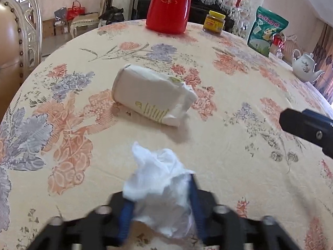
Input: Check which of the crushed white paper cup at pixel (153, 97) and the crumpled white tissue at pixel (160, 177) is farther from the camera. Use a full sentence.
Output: Of the pair the crushed white paper cup at pixel (153, 97) and the crumpled white tissue at pixel (160, 177), the one farther out is the crushed white paper cup.
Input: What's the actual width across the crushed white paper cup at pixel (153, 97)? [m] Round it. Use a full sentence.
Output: The real-world width of the crushed white paper cup at pixel (153, 97) is close to 0.05m.
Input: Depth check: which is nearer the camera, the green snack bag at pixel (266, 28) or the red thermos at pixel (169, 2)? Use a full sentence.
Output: Comparing the green snack bag at pixel (266, 28) and the red thermos at pixel (169, 2), the smaller distance from the camera belongs to the red thermos.
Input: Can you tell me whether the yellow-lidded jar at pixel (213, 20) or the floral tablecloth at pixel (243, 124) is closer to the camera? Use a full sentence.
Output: Of the yellow-lidded jar at pixel (213, 20) and the floral tablecloth at pixel (243, 124), the camera is closer to the floral tablecloth.
